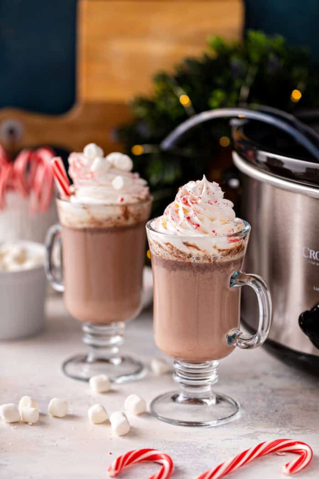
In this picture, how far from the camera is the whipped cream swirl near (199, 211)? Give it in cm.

78.3

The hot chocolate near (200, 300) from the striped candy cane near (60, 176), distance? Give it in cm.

16.6

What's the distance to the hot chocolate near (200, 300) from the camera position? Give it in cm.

79.1

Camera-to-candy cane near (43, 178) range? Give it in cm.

105.8

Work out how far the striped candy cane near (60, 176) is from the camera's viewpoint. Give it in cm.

87.4

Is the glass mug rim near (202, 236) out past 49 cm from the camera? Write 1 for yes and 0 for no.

1

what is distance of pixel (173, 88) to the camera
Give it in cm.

111.4

